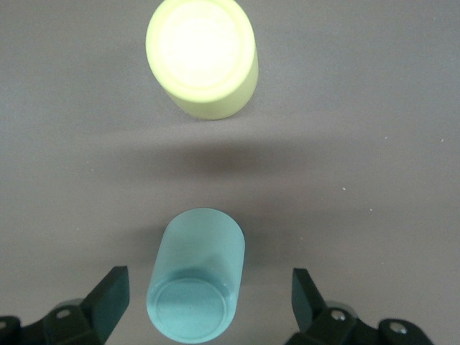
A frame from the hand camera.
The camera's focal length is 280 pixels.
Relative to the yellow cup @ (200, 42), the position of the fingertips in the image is lower.
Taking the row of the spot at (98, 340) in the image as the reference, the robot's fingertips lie above it.
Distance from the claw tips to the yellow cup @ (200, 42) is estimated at 128 millimeters.
